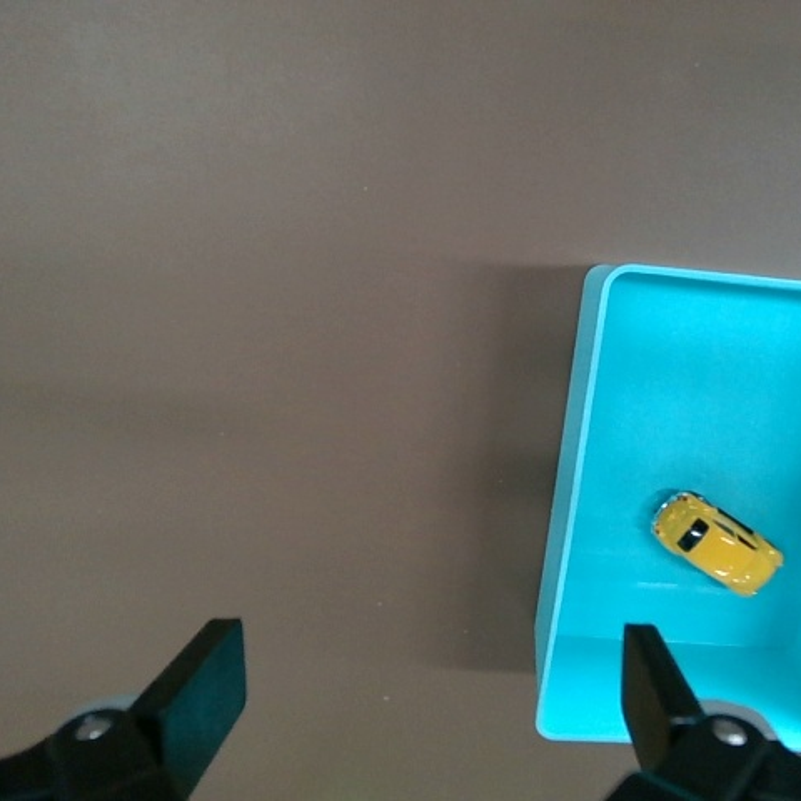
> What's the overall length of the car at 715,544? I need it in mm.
100 mm
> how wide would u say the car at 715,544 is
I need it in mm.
44 mm
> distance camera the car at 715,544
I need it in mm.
475 mm
